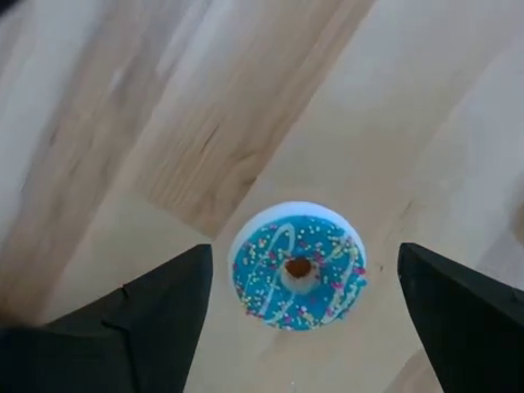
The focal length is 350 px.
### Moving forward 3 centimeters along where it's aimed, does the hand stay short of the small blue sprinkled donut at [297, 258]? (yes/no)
no

